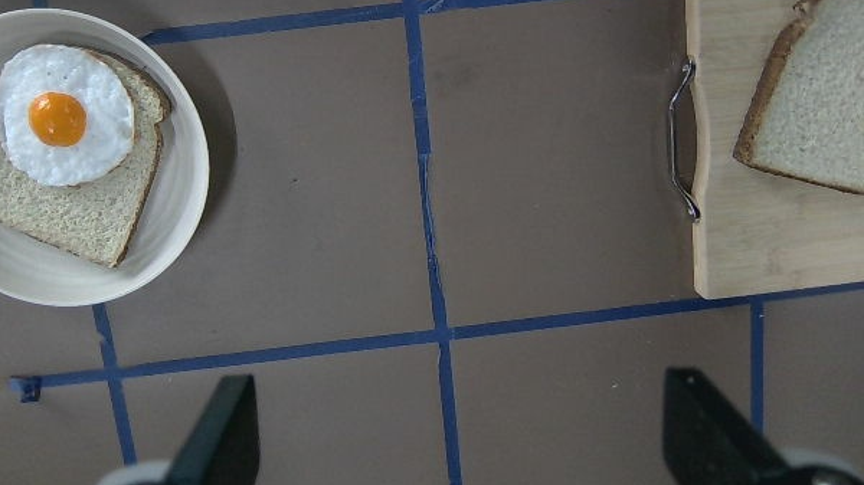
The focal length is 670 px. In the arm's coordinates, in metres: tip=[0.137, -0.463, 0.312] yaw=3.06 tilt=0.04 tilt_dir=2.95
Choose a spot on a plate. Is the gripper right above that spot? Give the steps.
Plate: at (5, 259)
Where the gripper would land: (408, 176)
Gap right in the picture ~ -0.279 m
Gap up in the picture ~ -0.047 m
Picture right, in the arm's axes = (cos(yaw), sin(yaw)) = (cos(3.06), sin(3.06)) = (-0.997, 0.082)
Picture up, in the arm's axes = (-sin(yaw), cos(yaw)) = (-0.082, -0.997)
Move = gap right * picture right + gap up * picture up = -0.279 * (-0.997, 0.082) + (-0.047) * (-0.082, -0.997) = (0.282, 0.024) m
Goal = tip + move = (0.137, -0.463) + (0.282, 0.024) = (0.419, -0.439) m
Distance to move = sqrt(0.282**2 + 0.024**2) = 0.283 m
Lined up (within 0.02 m)? 0.283 >= 0.02, so no
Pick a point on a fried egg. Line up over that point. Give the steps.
Fried egg: at (62, 115)
Where the gripper would land: (408, 176)
Gap right in the picture ~ -0.221 m
Gap up in the picture ~ 0.052 m
Picture right, in the arm's axes = (cos(yaw), sin(yaw)) = (cos(3.06), sin(3.06)) = (-0.997, 0.082)
Picture up, in the arm's axes = (-sin(yaw), cos(yaw)) = (-0.082, -0.997)
Move = gap right * picture right + gap up * picture up = -0.221 * (-0.997, 0.082) + 0.052 * (-0.082, -0.997) = (0.216, -0.070) m
Goal = tip + move = (0.137, -0.463) + (0.216, -0.070) = (0.353, -0.533) m
Distance to move = sqrt(0.216**2 + (-0.070)**2) = 0.227 m
Lined up to begin with (within 0.02 m)? 0.227 >= 0.02, so no
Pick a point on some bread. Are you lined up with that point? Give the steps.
Bread: at (801, 131)
Where the gripper would land: (408, 176)
Gap right in the picture ~ 0.265 m
Gap up in the picture ~ 0.027 m
Picture right, in the arm's axes = (cos(yaw), sin(yaw)) = (cos(3.06), sin(3.06)) = (-0.997, 0.082)
Picture up, in the arm's axes = (-sin(yaw), cos(yaw)) = (-0.082, -0.997)
Move = gap right * picture right + gap up * picture up = 0.265 * (-0.997, 0.082) + 0.027 * (-0.082, -0.997) = (-0.266, -0.005) m
Goal = tip + move = (0.137, -0.463) + (-0.266, -0.005) = (-0.129, -0.468) m
Distance to move = sqrt((-0.266)**2 + (-0.005)**2) = 0.266 m
Lined up (within 0.02 m)? 0.266 >= 0.02, so no
